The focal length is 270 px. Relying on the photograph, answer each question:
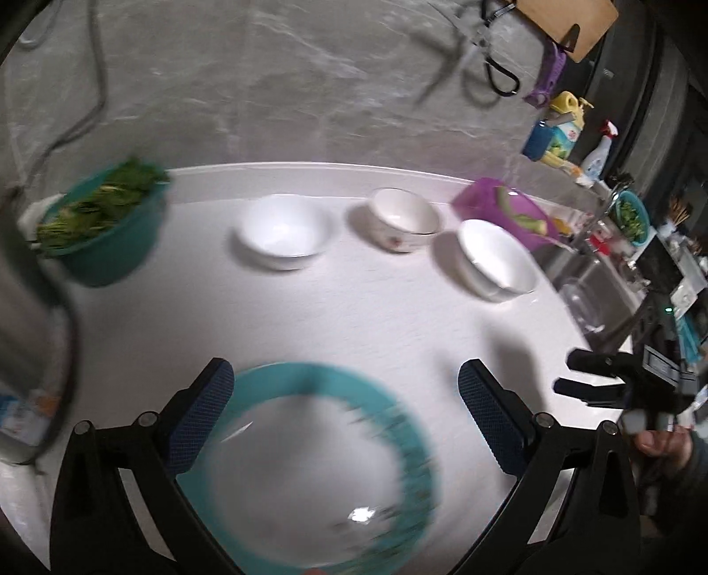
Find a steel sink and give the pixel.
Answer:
(593, 283)

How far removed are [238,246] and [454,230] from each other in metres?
0.448

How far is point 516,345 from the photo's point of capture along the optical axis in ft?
1.284

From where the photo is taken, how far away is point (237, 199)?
463 mm

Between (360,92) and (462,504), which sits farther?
(360,92)

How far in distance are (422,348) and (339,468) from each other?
191 mm

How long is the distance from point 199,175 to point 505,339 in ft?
1.919

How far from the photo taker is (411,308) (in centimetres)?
39.8

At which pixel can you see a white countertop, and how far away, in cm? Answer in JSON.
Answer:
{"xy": [354, 319], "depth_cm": 36.5}

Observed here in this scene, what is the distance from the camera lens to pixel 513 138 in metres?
0.529

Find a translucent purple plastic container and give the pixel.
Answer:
(500, 207)

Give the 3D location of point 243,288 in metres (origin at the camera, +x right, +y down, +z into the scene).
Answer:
(-0.151, 0.003, 0.359)

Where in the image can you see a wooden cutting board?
[571,22]

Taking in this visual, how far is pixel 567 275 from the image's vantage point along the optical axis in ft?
3.227

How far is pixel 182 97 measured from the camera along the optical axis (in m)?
0.272

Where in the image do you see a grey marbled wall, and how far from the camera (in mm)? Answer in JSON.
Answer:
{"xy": [265, 89], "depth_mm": 315}

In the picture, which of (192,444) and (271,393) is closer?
(192,444)

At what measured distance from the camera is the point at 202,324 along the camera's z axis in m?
0.311

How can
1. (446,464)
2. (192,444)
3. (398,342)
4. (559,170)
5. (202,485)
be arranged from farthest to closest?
(559,170)
(398,342)
(446,464)
(202,485)
(192,444)

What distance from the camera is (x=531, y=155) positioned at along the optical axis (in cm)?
58.5

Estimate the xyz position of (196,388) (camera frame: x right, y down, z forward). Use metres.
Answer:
(-0.052, 0.034, 0.076)

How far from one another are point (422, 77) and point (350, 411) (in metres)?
0.533

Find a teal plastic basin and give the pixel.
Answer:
(110, 239)
